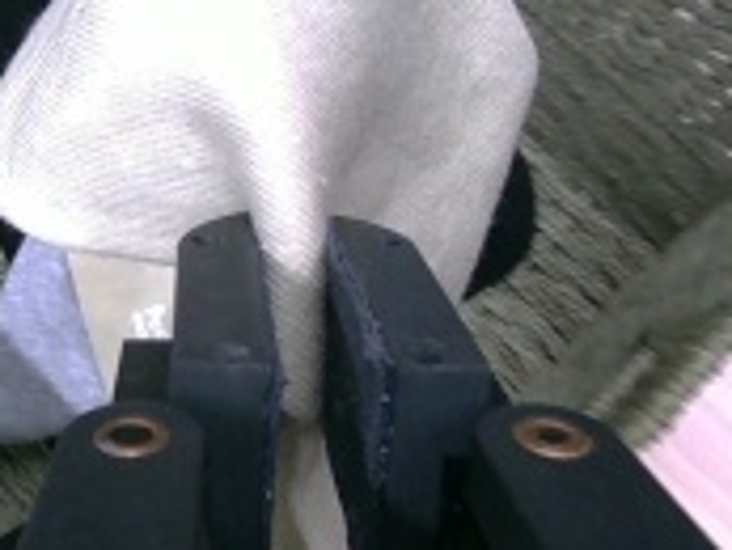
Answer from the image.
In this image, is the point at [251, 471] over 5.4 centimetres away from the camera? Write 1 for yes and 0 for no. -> 1
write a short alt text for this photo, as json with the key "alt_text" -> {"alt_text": "black gripper jaws around a fold of pale cloth, with a greenish-grey textured surface behind"}
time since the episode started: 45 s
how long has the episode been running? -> 45 s
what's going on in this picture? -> a black two-jawed gripper has a fold of whitish fabric between its jaws, with other pale blue and pink items nearby on a greenish-grey textured surface.
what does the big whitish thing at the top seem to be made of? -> ribbed or woven fabric
